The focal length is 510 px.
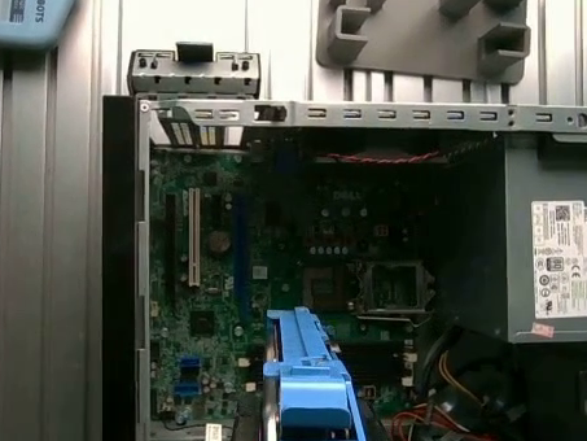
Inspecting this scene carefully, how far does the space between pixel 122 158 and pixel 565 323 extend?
30.5 cm

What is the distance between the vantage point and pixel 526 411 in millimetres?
489

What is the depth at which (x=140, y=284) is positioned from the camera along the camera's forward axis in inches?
11.85

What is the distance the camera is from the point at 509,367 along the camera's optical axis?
50.0 cm

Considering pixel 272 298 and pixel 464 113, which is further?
pixel 272 298

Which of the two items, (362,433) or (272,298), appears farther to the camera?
(272,298)

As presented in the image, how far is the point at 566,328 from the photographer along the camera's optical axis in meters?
0.35

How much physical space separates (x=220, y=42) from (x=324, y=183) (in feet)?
0.55

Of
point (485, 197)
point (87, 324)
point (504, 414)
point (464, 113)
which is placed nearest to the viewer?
point (464, 113)

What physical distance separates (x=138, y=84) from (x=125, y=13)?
17.2 cm

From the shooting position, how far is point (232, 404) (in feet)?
1.49

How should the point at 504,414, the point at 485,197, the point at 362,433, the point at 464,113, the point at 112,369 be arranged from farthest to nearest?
the point at 504,414
the point at 485,197
the point at 464,113
the point at 112,369
the point at 362,433

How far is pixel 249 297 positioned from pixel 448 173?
202 millimetres

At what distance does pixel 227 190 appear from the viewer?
0.46m

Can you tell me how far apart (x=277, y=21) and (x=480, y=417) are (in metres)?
0.42

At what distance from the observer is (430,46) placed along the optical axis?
1.656 ft

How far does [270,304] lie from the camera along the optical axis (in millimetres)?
461

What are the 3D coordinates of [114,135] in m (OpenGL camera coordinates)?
(-0.105, 0.050, -0.296)

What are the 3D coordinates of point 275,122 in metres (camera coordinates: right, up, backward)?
(-0.011, 0.059, -0.312)

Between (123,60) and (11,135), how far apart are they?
12.4 cm

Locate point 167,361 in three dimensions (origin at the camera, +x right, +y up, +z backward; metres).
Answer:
(-0.111, -0.124, -0.447)

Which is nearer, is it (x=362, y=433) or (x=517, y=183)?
(x=362, y=433)

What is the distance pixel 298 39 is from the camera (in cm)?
49.2
